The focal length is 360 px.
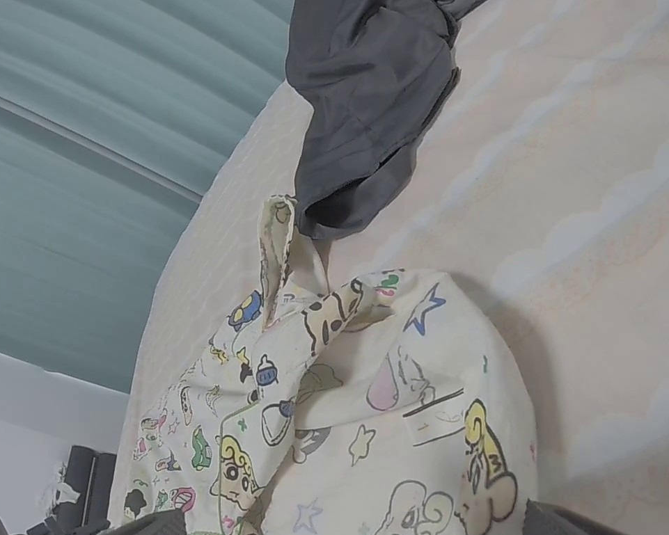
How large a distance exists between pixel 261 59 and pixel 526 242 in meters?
1.407

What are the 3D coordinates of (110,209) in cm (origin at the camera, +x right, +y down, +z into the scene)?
(-101.8, -29.3, 151.2)

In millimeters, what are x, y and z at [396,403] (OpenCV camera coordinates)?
(27, 59, 149)

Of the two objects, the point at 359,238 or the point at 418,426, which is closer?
the point at 418,426

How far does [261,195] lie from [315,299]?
378 millimetres

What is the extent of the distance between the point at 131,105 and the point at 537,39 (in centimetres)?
148.4

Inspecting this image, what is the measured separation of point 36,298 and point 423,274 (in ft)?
7.629

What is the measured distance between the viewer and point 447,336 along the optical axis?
12.9cm

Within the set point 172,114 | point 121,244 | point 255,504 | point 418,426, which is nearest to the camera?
point 418,426

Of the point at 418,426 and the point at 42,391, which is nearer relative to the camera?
the point at 418,426

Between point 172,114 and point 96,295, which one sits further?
point 96,295

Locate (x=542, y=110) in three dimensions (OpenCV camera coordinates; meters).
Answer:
(0.111, -0.090, 0.176)

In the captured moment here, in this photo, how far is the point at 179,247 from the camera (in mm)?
1304

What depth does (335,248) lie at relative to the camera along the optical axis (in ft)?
0.931

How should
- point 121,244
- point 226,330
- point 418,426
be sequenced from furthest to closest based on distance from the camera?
point 121,244 → point 226,330 → point 418,426

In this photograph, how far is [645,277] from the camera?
10.1 centimetres

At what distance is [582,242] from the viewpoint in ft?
0.419

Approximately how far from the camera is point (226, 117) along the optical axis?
1.379 metres

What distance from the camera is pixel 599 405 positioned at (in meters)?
0.095

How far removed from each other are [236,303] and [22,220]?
5.694 ft

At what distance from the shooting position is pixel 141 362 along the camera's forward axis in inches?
39.14

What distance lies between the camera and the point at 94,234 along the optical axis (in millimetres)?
1572

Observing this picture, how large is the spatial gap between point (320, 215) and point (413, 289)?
0.134 metres
